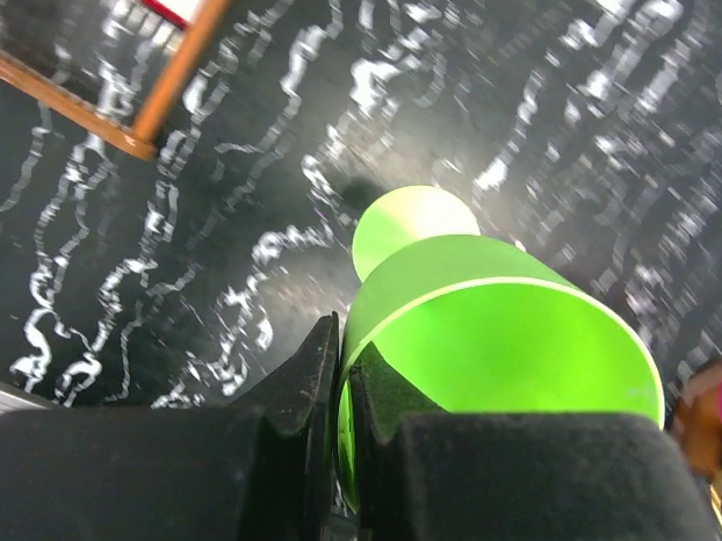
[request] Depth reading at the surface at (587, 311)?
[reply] Roughly 137 mm.
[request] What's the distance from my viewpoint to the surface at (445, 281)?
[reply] Estimated at 102 mm.
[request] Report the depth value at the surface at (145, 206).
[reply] It's 348 mm away.
